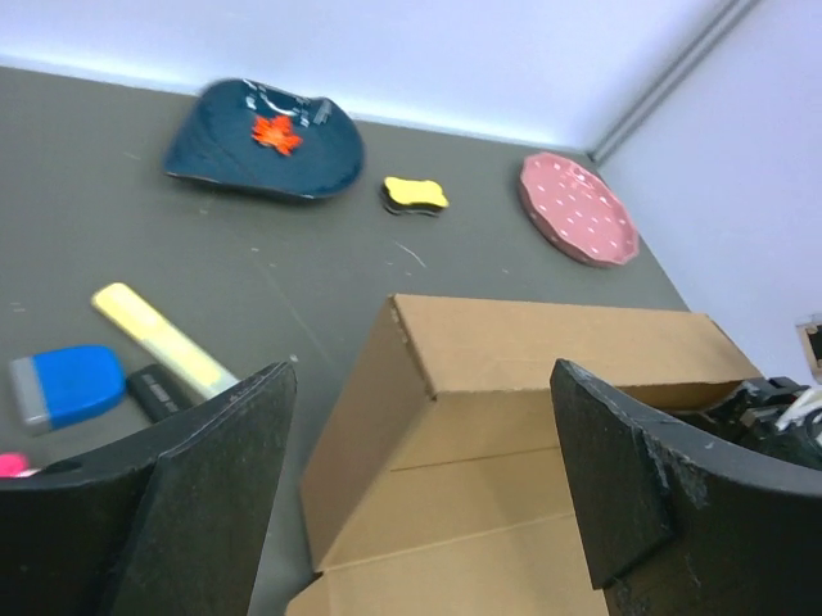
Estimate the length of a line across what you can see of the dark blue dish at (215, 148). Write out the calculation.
Actual size ≈ 17.0 cm
Edges: (183, 122), (364, 158)
Apparent size = √((364 - 183)² + (158 - 122)²) = 185 px
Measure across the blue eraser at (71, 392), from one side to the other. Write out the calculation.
Actual size ≈ 4.4 cm
Edges: (61, 350), (78, 421)
Apparent size = √((78 - 61)² + (421 - 350)²) = 73 px
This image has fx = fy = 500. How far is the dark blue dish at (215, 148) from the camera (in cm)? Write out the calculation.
Depth = focal length · actual size / apparent size = 500 · 17.0 / 185 = 45.9 cm
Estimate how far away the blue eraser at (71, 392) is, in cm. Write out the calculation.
Depth = focal length · actual size / apparent size = 500 · 4.4 / 73 = 30.1 cm
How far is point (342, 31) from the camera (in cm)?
52.4
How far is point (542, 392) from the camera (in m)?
0.241
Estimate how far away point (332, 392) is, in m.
0.392
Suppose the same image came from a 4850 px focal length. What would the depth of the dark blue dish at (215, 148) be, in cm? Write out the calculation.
Depth = focal length · actual size / apparent size = 4850 · 17.0 / 185 = 445.7 cm
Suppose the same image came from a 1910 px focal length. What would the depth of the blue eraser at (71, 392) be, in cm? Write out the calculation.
Depth = focal length · actual size / apparent size = 1910 · 4.4 / 73 = 115.1 cm
